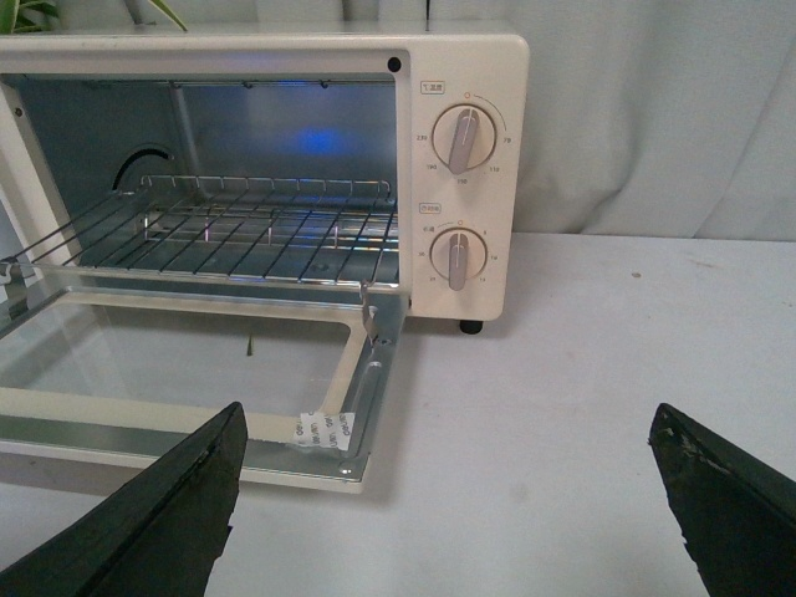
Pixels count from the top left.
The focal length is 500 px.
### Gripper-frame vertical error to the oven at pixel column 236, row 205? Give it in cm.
down 9.2cm

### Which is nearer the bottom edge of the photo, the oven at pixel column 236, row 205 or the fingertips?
the fingertips

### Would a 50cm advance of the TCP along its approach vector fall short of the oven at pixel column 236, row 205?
nope

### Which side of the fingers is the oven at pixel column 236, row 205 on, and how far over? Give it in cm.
left 17.1cm

